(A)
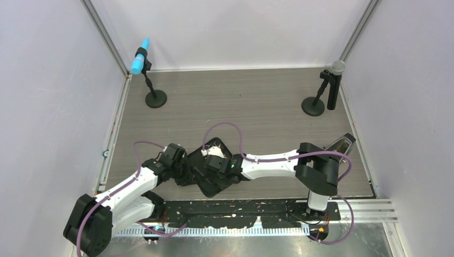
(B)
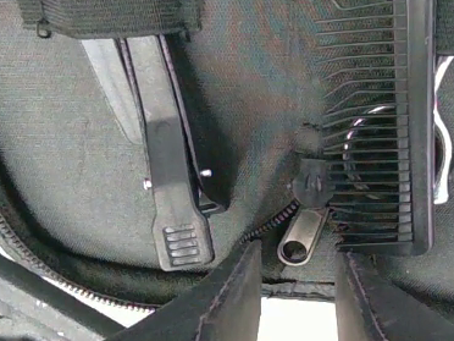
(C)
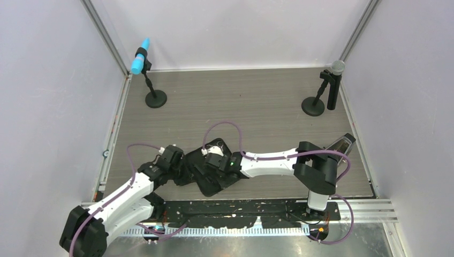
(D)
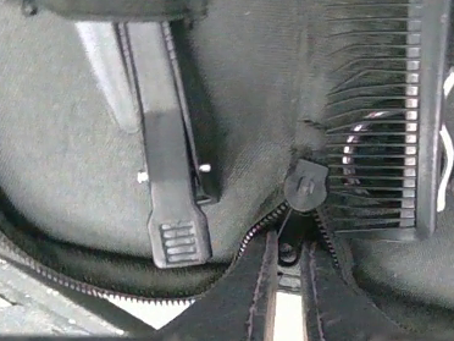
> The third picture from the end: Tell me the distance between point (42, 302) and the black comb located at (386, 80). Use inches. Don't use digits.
five inches
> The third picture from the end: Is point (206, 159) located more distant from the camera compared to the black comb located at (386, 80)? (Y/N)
Y
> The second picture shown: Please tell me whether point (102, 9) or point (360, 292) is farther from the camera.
point (102, 9)
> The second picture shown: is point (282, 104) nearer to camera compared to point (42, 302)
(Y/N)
Y
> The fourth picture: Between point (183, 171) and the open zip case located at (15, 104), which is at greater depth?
the open zip case located at (15, 104)
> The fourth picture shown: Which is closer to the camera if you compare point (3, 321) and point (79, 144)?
point (79, 144)
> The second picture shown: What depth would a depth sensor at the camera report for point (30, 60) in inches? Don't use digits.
six inches
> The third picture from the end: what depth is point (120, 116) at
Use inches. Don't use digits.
five inches
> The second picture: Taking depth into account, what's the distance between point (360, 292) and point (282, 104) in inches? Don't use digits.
two inches
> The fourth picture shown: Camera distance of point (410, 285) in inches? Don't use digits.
five inches
